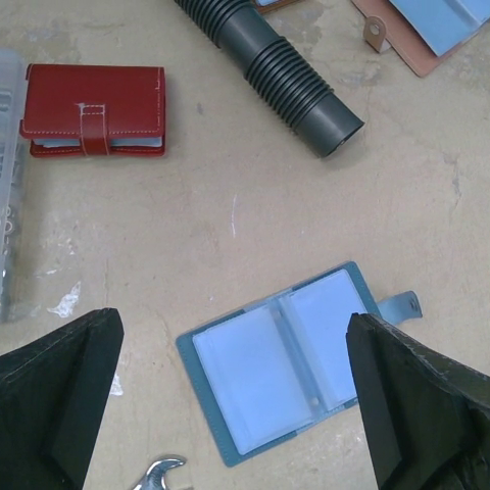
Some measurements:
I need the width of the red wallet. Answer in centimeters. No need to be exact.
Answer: approx. 7 centimetres
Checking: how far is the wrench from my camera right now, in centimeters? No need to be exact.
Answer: approx. 32 centimetres
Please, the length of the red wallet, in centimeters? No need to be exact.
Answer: approx. 10 centimetres
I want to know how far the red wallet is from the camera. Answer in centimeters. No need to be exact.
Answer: approx. 33 centimetres
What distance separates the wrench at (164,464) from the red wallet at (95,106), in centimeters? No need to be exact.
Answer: approx. 27 centimetres
